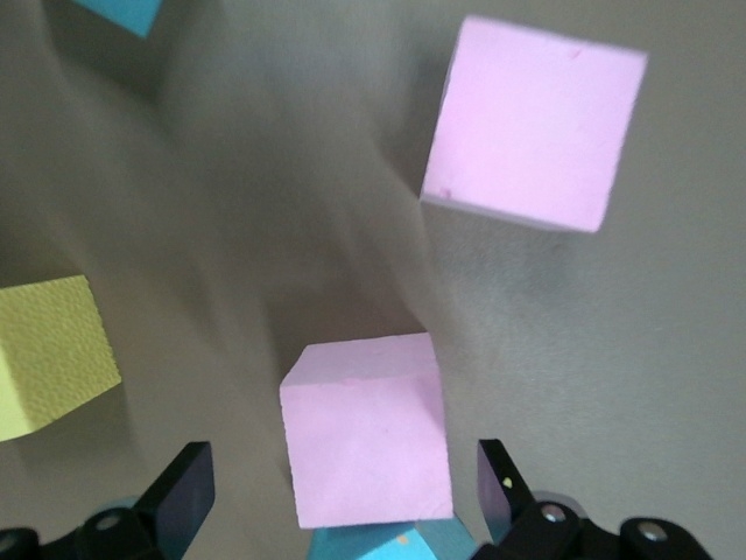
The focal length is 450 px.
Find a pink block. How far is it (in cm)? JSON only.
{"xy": [366, 429], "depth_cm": 16.7}
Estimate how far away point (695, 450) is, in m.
0.22
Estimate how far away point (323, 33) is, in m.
0.21
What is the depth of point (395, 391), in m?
0.17
